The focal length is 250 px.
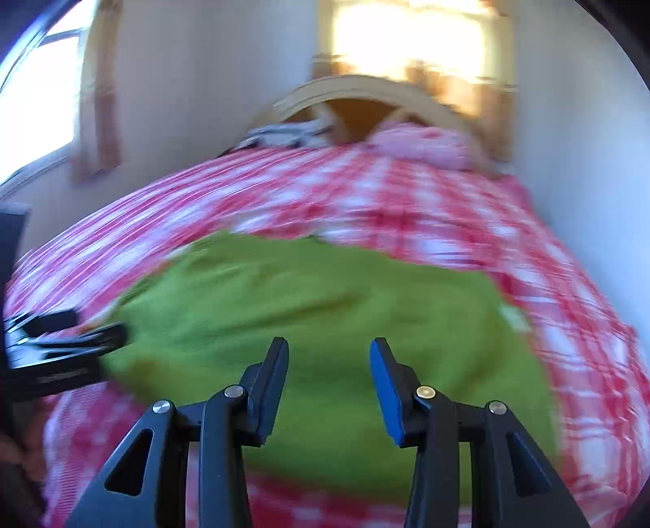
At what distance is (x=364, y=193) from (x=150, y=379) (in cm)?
55.4

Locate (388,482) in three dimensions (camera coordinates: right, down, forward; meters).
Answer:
(0.034, 0.114, 0.104)

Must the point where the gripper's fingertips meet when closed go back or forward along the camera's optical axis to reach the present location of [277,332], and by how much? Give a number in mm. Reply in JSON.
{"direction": "forward", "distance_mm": 54}

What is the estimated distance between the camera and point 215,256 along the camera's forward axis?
28.3cm

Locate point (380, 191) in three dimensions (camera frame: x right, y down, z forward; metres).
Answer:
(0.132, -0.221, 0.588)

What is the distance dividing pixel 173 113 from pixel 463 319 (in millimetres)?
2205

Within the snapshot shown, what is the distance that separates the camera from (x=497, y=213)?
1.773ft

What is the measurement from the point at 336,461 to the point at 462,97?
1931 mm

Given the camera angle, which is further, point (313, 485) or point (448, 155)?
point (448, 155)

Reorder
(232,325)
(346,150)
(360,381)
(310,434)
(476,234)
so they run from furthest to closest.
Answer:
1. (346,150)
2. (476,234)
3. (232,325)
4. (360,381)
5. (310,434)

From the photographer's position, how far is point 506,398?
0.13 metres

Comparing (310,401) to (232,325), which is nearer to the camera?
(310,401)

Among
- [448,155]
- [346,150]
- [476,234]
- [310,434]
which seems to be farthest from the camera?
[346,150]

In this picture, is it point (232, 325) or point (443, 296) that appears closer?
point (232, 325)

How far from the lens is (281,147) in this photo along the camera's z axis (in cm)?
132.7

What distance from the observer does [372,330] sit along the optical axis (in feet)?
0.64

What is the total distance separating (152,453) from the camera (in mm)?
42

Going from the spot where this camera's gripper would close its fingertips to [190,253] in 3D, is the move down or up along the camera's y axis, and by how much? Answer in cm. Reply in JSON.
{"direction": "up", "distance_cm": 7.0}

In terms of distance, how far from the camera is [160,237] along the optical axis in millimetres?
375

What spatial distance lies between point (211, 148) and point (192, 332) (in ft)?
7.34

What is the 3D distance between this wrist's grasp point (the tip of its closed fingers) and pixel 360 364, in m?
0.04

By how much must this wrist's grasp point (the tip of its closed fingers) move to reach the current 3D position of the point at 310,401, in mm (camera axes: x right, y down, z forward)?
(-12, 41, 18)

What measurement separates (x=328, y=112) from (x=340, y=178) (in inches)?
46.30

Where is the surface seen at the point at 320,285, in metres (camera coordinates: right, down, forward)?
(-0.007, 0.005, 0.238)

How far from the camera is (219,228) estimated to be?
0.40 m

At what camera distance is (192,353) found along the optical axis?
0.16 m

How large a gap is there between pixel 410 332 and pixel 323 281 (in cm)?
9.6
